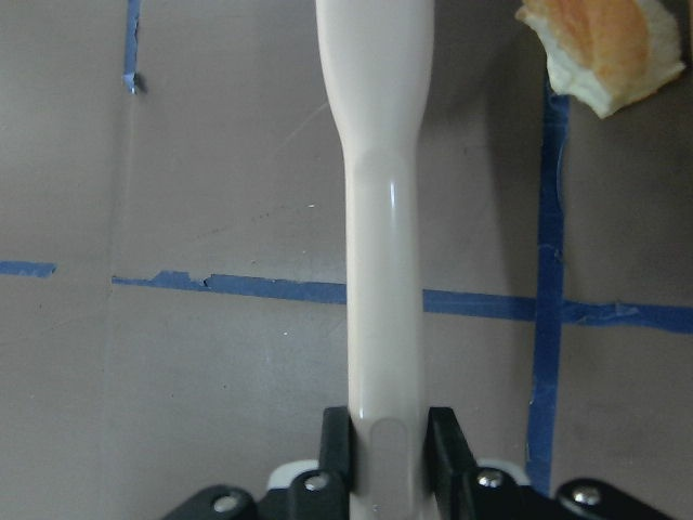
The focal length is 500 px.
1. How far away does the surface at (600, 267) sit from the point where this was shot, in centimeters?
20.0 centimeters
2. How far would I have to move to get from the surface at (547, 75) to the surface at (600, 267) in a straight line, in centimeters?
8.2 centimeters
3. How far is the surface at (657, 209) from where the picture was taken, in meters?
0.192 meters
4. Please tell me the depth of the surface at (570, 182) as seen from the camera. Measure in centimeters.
20.5 centimeters
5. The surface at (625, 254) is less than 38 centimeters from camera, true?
yes
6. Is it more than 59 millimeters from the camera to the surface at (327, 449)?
yes
